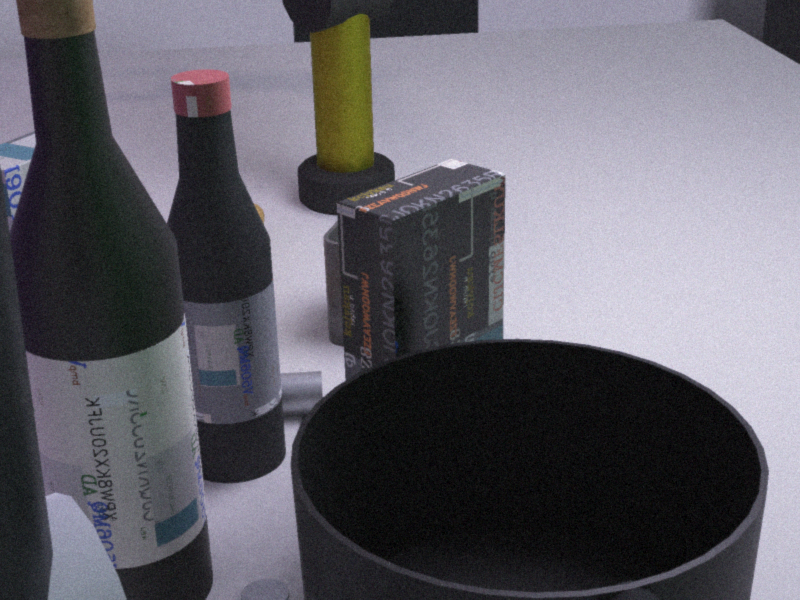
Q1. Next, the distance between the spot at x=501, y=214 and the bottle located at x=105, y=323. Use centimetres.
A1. 21.8

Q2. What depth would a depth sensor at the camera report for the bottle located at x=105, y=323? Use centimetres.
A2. 52.0

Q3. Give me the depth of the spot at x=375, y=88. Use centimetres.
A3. 145.8

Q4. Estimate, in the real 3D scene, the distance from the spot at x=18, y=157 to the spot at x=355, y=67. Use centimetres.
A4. 44.2

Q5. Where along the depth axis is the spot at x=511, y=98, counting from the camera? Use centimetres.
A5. 140.7

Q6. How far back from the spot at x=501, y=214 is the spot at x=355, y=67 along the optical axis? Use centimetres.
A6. 41.3

